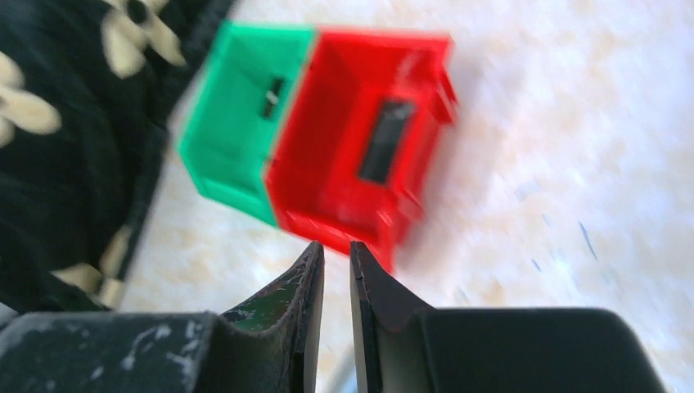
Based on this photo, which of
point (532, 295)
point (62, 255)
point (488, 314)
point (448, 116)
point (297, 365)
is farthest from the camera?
point (62, 255)

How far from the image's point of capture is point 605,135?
10.44 inches

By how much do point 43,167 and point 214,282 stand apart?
0.232m

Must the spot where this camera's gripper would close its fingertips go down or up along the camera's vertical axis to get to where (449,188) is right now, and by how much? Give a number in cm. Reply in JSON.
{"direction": "up", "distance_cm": 2.9}

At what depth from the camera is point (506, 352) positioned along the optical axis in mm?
32

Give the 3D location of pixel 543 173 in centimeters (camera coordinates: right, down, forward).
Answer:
(15.5, -2.0, 27.8)

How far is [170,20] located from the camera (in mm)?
455

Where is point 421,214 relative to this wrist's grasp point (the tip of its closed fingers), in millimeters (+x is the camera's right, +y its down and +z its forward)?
(67, -7, 152)

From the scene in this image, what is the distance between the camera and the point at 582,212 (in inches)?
10.26

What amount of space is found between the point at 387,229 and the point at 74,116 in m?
0.387

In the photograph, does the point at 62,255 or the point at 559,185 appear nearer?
the point at 559,185

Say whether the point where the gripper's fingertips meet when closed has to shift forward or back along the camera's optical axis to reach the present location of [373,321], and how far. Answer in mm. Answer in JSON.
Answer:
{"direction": "back", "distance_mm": 79}

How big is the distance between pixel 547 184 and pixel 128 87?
1.552ft

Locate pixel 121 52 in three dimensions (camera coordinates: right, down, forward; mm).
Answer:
(-270, -174, 418)

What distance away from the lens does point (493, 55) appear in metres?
0.317

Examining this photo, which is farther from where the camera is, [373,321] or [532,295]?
[532,295]

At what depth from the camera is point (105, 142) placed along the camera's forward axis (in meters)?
0.426

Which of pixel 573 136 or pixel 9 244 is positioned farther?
pixel 9 244

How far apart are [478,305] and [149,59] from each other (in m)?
0.477

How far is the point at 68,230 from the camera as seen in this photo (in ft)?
1.373

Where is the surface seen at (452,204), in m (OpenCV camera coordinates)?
(0.090, 0.005, 0.303)

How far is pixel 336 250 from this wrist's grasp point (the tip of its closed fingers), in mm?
160

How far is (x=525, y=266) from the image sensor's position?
26.9cm

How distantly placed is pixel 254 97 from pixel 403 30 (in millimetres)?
181

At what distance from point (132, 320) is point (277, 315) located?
43 mm

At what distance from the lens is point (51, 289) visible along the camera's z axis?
0.412m

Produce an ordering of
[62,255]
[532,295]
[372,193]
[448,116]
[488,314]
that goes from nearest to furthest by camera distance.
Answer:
[488,314], [532,295], [448,116], [372,193], [62,255]
